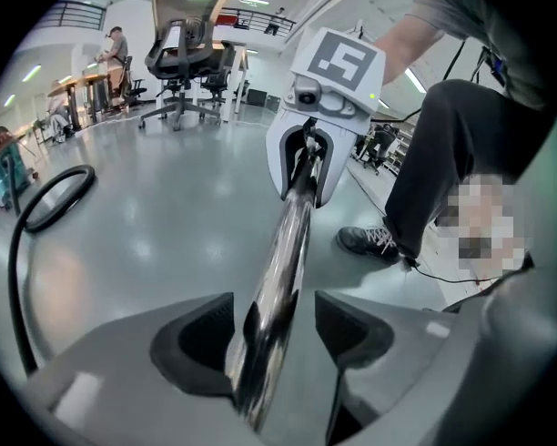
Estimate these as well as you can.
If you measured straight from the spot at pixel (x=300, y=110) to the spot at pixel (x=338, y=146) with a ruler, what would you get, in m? Approximately 0.061 metres
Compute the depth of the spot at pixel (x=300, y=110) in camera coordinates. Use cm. Approximately 13.3 centimetres
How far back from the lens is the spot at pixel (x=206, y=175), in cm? Approximately 41.3 centimetres
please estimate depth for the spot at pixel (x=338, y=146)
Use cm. Approximately 13.9 centimetres
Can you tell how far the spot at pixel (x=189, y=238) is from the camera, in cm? Approximately 25.4 centimetres
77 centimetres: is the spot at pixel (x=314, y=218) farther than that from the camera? No
